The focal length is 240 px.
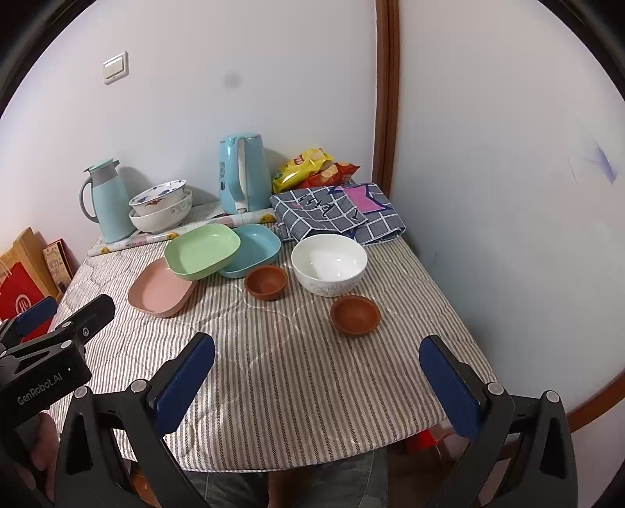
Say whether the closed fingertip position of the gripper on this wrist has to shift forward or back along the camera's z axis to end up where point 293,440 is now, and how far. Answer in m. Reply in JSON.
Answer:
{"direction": "forward", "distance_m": 0.097}

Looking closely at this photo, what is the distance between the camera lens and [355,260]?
15.93 inches

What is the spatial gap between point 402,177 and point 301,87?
407 mm

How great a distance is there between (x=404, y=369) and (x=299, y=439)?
16.7cm

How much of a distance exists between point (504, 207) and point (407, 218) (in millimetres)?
372

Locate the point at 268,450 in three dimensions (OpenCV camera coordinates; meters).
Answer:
(-0.057, 0.213, 0.214)

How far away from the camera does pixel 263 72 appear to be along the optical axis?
1.615 feet

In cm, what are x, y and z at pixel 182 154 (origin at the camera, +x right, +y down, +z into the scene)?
(-40.1, -33.1, 57.6)

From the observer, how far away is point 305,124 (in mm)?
623

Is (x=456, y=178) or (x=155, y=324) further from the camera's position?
(x=456, y=178)

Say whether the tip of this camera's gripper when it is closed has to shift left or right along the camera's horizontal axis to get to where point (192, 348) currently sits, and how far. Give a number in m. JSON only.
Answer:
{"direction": "left", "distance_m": 0.055}

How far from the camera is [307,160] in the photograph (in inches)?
23.90

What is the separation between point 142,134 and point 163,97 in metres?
0.13

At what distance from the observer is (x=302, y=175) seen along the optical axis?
60.7 cm

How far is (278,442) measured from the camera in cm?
22.2

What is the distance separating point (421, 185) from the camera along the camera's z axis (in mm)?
587

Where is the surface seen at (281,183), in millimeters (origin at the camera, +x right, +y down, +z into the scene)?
(-98, -223, 613)

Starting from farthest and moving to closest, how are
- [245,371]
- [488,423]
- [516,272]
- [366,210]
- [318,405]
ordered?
[366,210], [516,272], [245,371], [318,405], [488,423]

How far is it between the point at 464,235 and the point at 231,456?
581mm

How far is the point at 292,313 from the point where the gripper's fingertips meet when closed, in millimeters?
248

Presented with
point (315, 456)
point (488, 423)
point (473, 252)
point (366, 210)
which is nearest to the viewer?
point (488, 423)

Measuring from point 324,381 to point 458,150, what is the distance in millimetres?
515

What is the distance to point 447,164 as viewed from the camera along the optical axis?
46.3 centimetres

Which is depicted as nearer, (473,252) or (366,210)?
(473,252)

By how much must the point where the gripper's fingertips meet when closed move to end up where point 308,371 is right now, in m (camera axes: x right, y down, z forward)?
(-0.013, 0.102, 0.167)

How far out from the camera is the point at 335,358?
312 mm

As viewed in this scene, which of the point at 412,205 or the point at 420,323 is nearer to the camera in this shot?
the point at 420,323
